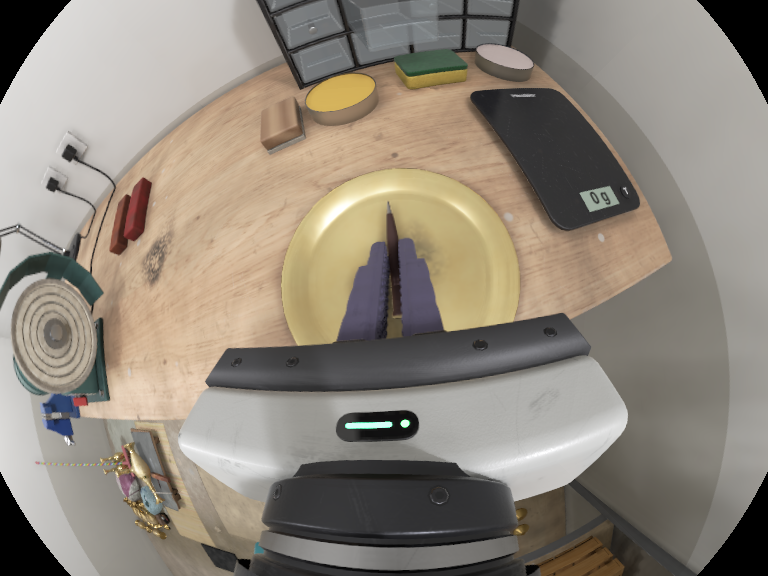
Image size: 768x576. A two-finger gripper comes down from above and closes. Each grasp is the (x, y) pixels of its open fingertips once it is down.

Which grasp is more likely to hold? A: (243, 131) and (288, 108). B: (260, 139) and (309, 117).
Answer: B

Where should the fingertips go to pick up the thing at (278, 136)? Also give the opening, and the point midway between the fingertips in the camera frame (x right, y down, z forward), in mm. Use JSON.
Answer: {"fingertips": [[258, 140], [314, 121]], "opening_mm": 86, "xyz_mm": [-136, -216, 289]}

